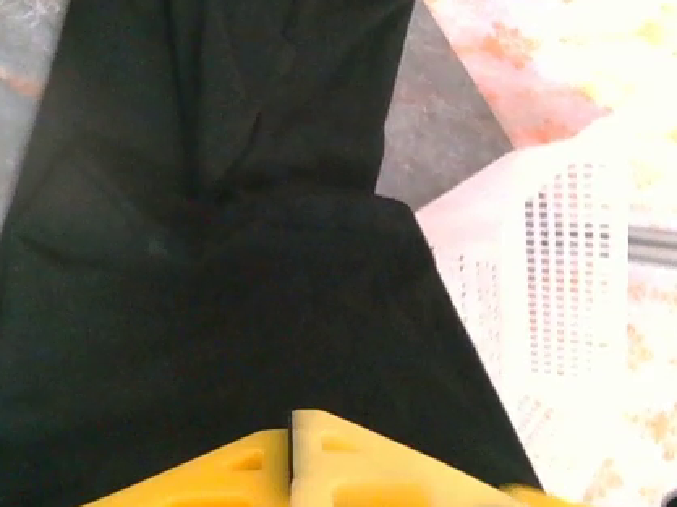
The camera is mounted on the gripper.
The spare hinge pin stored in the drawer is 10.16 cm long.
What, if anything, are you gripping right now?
Nothing that I can see
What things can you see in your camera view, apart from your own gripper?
I can see a large piece of dark fabric, a white plastic basket-like item with a grid of holes, and part of a grey bar at the right edge.
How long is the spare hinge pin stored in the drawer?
The spare hinge pin is 10.16 cm long.
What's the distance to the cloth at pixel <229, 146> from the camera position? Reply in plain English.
I'd estimate 34.9 cm.
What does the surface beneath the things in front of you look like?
It is a mottled, stone-like surface with grey areas and pale areas patterned in orange and yellow.
